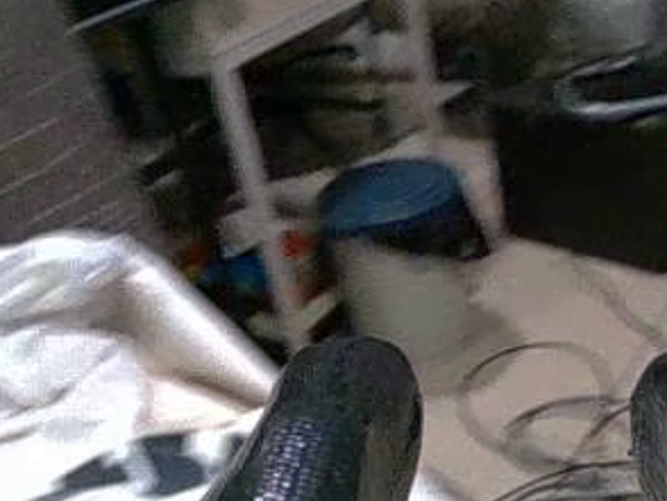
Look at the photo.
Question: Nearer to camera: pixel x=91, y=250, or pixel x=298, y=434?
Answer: pixel x=298, y=434

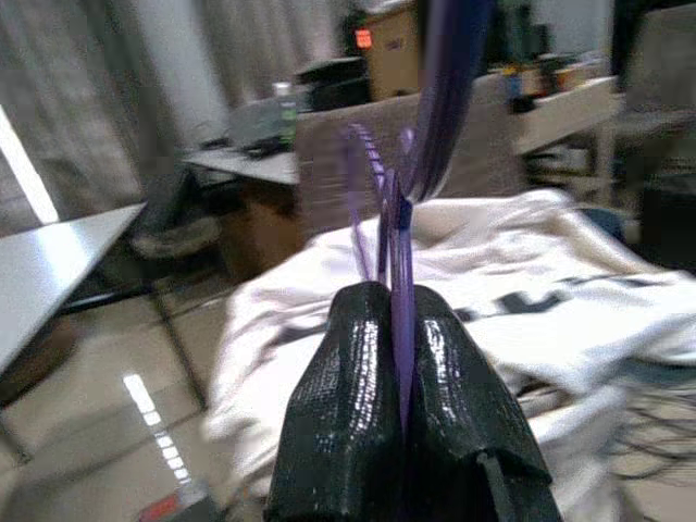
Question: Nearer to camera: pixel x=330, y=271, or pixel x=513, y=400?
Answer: pixel x=513, y=400

